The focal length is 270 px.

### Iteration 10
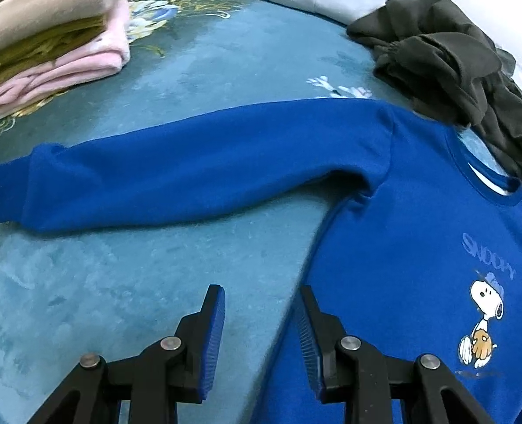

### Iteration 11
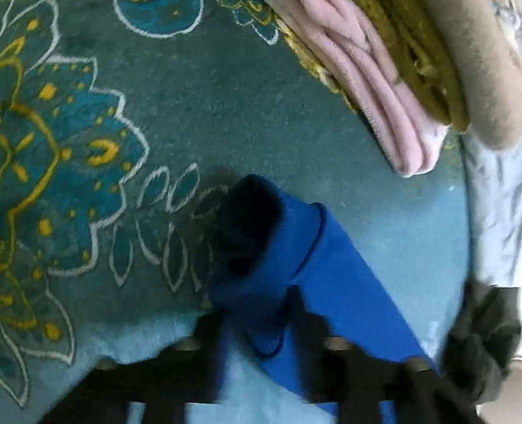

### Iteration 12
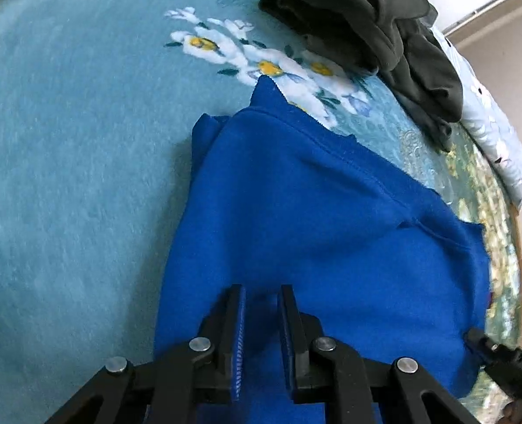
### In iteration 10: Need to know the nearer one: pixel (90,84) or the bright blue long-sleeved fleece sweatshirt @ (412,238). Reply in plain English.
Closer: the bright blue long-sleeved fleece sweatshirt @ (412,238)

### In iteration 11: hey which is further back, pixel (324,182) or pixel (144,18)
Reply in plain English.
Pixel (324,182) is the farther one.

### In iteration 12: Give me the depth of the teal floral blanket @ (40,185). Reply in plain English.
That's 11.2 cm.

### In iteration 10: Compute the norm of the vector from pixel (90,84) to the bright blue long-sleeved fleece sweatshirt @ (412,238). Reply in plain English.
I get 40.9 cm.

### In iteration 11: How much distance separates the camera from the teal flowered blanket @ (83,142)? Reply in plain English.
About 8.6 cm.

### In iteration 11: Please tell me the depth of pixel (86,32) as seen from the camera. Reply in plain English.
Somewhere near 8.2 cm.

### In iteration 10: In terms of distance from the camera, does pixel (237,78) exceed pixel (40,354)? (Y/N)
Y

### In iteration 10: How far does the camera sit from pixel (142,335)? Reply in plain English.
16.5 cm.

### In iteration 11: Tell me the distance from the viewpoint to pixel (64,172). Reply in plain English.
It's about 8.2 cm away.

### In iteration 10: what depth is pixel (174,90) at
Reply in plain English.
I'd say 27.7 cm.

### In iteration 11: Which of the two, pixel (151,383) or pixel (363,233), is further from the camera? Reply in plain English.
Pixel (363,233).

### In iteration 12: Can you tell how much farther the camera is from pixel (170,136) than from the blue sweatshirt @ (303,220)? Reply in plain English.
Pixel (170,136) sits 2.2 cm further back.

